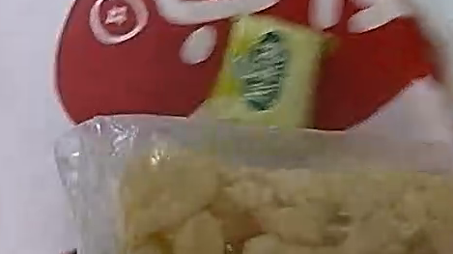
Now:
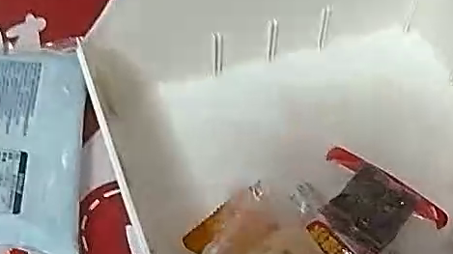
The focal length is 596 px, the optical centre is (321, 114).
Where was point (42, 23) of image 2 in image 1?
out of view
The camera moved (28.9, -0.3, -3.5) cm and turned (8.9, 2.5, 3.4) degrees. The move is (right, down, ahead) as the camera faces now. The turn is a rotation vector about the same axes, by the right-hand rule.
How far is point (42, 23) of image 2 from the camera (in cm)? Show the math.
Match in image 1: out of view, so can't triangulate
Depth by eye ~ 38.6 cm
